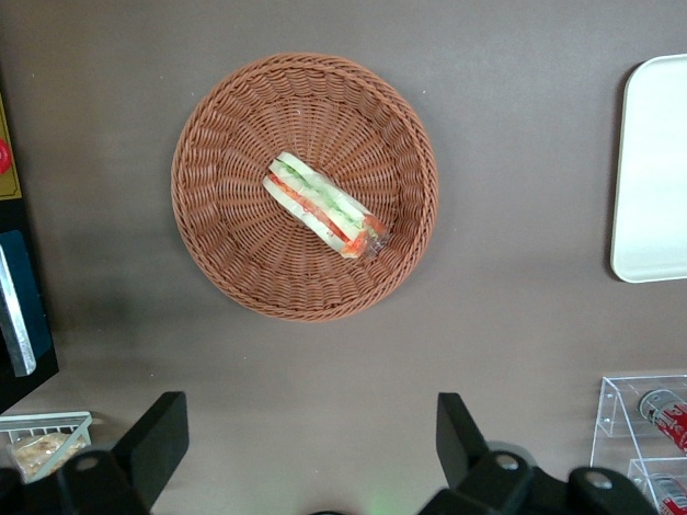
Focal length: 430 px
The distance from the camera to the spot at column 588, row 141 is 19.7 inches.
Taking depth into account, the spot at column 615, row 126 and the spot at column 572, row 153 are 2.2 inches apart.
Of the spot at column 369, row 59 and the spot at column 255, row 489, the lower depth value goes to the spot at column 369, row 59.
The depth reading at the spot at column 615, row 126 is 19.5 inches.
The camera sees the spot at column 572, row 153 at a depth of 19.8 inches.
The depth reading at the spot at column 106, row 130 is 19.8 inches.
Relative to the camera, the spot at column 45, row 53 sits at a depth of 19.0 inches.
